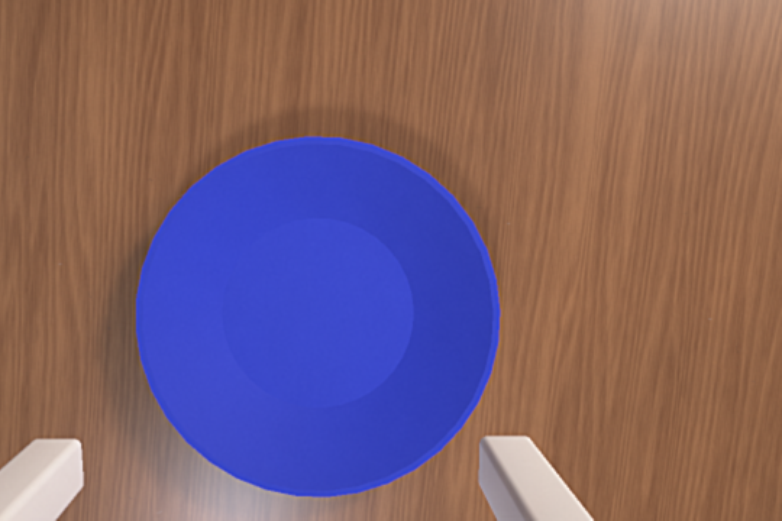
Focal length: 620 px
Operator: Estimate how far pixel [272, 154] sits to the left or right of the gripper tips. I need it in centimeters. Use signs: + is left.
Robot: 1.4
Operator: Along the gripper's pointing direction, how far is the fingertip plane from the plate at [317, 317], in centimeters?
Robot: 16.5
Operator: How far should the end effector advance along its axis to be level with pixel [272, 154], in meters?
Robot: 0.151
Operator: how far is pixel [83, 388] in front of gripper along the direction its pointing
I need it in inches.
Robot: 6.5
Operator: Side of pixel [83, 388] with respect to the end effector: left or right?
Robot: left
